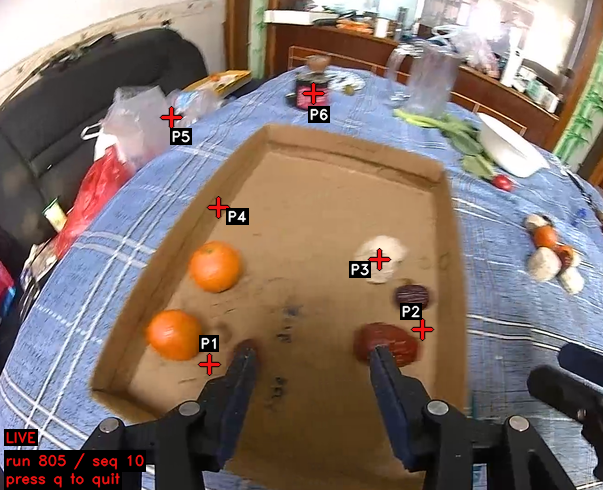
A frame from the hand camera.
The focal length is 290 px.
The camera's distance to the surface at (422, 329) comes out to 0.186 m.
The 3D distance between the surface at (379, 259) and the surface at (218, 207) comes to 0.143 m.
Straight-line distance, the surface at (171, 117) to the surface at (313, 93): 0.492 m.
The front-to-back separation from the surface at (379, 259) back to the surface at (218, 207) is 0.050 m.
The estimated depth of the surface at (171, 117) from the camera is 0.683 m.
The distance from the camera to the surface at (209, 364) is 0.161 m.
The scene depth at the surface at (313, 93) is 0.395 m.
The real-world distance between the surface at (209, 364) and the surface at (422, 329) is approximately 0.150 m.
